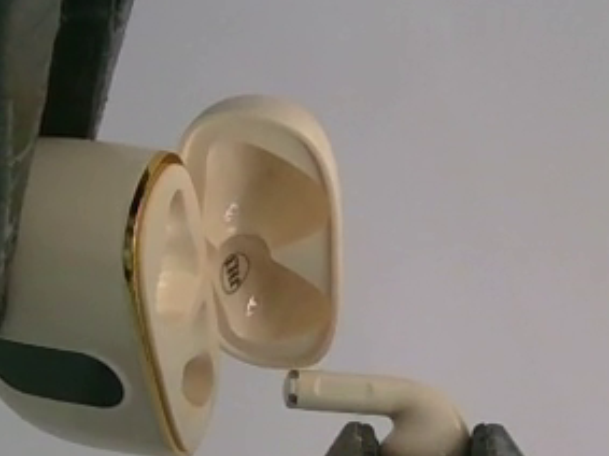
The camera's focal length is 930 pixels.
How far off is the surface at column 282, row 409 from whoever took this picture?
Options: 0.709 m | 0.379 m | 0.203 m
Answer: 0.709 m
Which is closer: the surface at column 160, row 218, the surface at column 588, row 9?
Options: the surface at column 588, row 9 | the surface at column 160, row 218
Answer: the surface at column 160, row 218
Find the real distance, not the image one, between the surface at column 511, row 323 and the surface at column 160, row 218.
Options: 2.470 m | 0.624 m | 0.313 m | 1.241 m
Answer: 0.624 m
